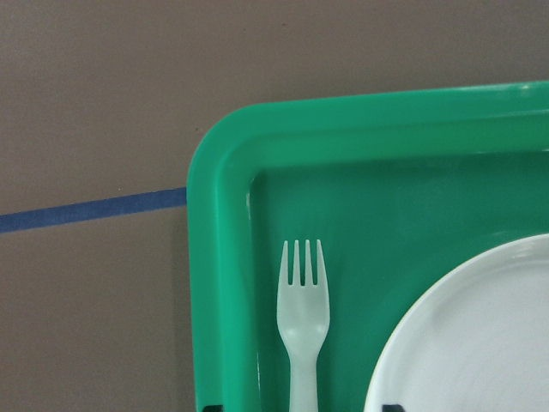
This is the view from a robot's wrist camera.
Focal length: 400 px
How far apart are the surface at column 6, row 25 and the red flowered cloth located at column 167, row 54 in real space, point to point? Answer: I don't see the red flowered cloth anywhere in the frame.
The surface at column 364, row 68 — depth? Answer: 21.0 cm
Give a pixel on the pale whitish fork, and its distance along the optical axis in centimeters. Answer: column 299, row 308, 19.6 cm
